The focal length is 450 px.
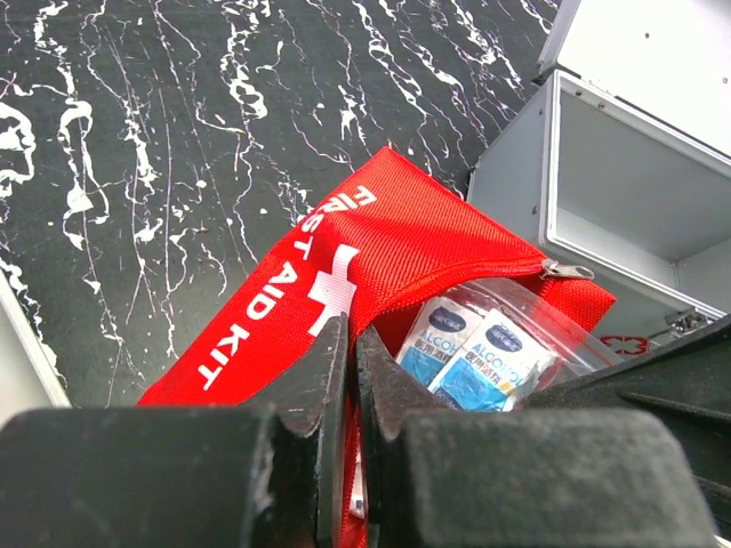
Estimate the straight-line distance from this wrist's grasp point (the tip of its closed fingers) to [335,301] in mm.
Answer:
15

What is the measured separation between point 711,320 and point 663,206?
0.173 metres

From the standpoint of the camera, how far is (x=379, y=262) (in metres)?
0.153

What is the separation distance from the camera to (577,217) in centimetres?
44.2

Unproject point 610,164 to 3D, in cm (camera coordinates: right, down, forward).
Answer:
(21.8, -9.7, 38.3)

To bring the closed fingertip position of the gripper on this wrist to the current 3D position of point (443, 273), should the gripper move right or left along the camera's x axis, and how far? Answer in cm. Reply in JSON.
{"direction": "right", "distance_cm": 3.2}

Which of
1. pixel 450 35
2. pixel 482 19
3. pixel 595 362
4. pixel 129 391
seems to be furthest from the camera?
pixel 482 19

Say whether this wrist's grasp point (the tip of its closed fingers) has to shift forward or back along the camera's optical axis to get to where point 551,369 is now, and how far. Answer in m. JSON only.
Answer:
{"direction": "forward", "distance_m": 0.024}

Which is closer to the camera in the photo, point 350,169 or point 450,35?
point 350,169

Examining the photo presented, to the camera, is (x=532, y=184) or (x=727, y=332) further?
(x=532, y=184)

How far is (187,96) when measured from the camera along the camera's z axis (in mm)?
355

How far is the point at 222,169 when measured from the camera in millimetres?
338

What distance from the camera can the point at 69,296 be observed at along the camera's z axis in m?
0.268

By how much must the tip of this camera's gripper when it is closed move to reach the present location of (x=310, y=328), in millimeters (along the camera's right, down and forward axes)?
(-15, 0, 12)

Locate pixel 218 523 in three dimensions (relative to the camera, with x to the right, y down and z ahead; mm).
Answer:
(-9, 16, 29)

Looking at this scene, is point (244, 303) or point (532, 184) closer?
point (244, 303)

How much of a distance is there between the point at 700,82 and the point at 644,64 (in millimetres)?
59

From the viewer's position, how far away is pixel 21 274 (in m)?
0.264

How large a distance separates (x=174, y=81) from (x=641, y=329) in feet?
1.303

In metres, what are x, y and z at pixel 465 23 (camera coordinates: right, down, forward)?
(0.128, -0.299, 0.524)

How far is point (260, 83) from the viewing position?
1.261ft

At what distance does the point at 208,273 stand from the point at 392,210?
0.161 meters

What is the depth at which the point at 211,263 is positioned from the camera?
30.6cm

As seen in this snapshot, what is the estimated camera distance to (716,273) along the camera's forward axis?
41.3cm

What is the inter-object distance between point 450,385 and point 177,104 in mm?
303

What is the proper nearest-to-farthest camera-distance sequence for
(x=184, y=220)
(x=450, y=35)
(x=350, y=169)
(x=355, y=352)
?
(x=355, y=352) → (x=184, y=220) → (x=350, y=169) → (x=450, y=35)

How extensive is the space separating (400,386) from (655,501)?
0.063m
